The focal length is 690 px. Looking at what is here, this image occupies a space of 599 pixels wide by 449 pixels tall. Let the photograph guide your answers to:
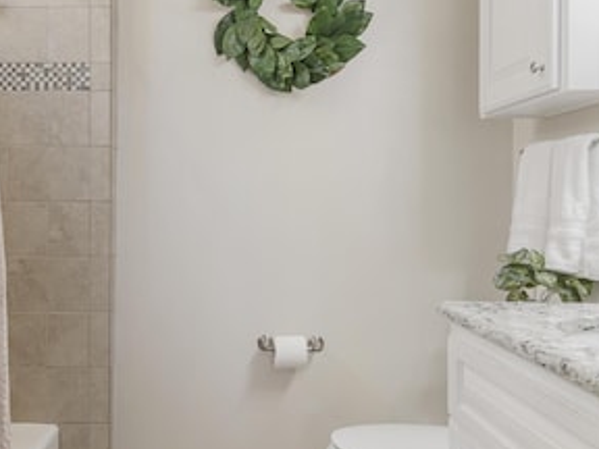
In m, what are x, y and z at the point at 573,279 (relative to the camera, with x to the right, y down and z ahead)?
(0.68, 0.14, 1.89)

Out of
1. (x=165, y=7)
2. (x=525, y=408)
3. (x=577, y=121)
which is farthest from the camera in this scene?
(x=165, y=7)

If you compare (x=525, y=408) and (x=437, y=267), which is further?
(x=437, y=267)

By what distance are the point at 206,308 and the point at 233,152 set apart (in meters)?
0.57

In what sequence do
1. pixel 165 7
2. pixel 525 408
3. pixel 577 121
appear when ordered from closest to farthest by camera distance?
pixel 525 408 < pixel 577 121 < pixel 165 7

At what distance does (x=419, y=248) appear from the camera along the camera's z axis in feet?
8.39

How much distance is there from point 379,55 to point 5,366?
6.13 feet

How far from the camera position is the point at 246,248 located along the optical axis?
2.49 m

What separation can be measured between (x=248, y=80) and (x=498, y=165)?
93cm

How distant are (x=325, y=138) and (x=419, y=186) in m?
0.37

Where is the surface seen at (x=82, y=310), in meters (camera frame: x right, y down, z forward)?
(-0.75, 0.30, 2.31)

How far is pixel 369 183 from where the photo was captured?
8.31ft

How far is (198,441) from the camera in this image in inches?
98.2

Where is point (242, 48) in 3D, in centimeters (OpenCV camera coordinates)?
(-20, -62, 240)

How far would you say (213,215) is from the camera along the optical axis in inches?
97.3

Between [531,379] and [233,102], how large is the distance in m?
1.55

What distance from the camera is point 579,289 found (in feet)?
6.11

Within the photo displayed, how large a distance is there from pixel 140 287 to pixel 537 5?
1.54 m

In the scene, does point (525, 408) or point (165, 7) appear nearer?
point (525, 408)

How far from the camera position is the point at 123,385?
8.09 feet

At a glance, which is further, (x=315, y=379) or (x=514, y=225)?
(x=315, y=379)

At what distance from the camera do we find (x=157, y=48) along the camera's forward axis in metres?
2.42

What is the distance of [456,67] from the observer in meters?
2.55
